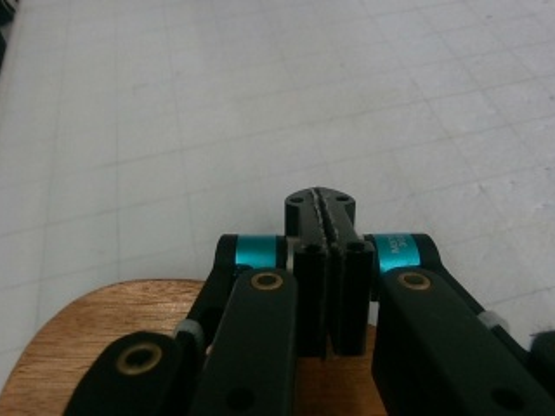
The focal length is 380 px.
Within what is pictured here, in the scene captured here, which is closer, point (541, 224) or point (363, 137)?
point (541, 224)

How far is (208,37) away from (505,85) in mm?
130

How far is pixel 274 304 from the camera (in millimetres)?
61

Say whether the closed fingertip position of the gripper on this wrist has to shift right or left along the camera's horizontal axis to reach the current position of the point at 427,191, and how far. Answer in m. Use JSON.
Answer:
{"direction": "right", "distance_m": 0.041}

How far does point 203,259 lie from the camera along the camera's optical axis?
116 millimetres

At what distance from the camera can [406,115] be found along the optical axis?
14.4cm

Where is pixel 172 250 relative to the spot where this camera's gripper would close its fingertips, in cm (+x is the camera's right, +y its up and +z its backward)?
(-4.2, -0.7, -0.5)

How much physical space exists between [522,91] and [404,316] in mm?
133

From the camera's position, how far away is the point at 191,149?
0.140m

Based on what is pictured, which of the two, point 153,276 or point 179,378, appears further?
point 153,276

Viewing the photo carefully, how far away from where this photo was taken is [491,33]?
0.169 meters

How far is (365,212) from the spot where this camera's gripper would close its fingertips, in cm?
2.2

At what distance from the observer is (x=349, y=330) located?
75mm

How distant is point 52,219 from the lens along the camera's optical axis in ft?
0.413

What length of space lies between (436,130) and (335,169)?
0.138ft

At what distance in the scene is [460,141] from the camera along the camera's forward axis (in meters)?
0.136

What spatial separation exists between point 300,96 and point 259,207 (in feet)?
0.180

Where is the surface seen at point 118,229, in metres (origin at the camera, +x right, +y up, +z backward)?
(-0.052, -0.007, -0.123)

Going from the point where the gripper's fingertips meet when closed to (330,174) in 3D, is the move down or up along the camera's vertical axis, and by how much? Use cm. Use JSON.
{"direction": "up", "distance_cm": 1.8}

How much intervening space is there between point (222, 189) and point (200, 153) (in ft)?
0.063

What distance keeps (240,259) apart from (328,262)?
1.9 cm

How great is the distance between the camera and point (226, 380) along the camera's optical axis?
4.8 centimetres

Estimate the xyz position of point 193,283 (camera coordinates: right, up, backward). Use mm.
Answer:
(-20, -18, -91)

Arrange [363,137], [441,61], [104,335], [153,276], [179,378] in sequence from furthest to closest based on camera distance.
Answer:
[441,61], [363,137], [153,276], [104,335], [179,378]

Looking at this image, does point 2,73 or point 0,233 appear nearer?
point 0,233

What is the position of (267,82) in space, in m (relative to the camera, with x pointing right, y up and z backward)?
(-0.004, 0.053, -0.158)

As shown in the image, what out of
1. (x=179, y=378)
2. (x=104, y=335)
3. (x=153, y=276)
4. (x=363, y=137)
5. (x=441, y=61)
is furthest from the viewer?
(x=441, y=61)
